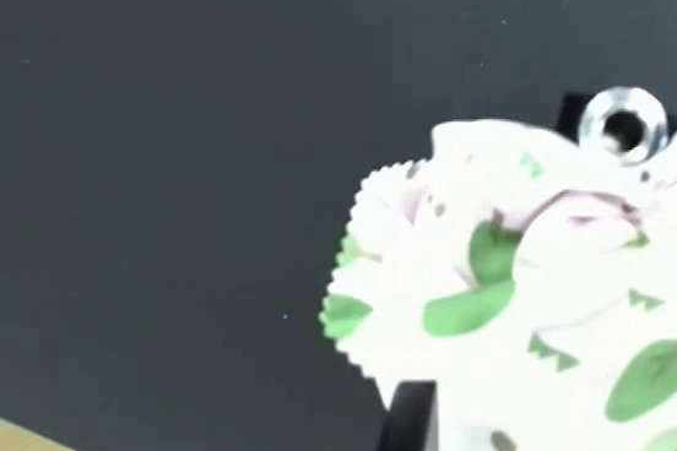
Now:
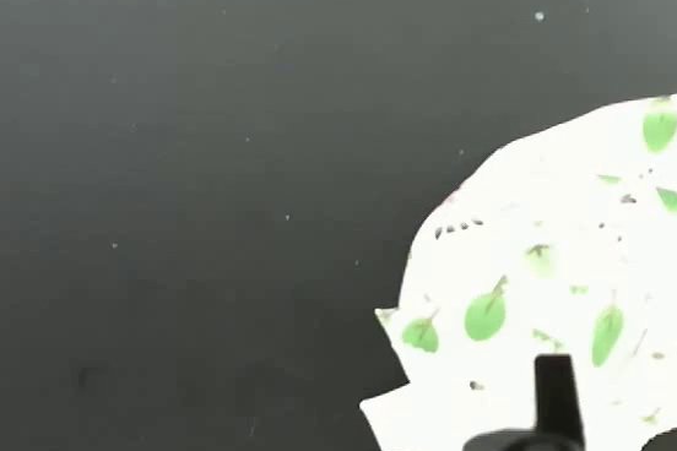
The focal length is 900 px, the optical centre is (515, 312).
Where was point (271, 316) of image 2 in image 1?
out of view
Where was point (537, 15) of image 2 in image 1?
out of view
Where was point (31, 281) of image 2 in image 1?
out of view
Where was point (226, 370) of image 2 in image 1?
out of view
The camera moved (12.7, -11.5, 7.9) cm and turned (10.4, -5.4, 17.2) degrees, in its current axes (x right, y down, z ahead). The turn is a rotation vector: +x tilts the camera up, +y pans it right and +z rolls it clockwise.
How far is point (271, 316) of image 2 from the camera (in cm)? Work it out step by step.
Same point in image 1: out of view, so can't triangulate
Estimated depth ≈ 32.6 cm
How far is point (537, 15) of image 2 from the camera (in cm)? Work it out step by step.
Same point in image 1: out of view, so can't triangulate
Estimated depth ≈ 29.9 cm
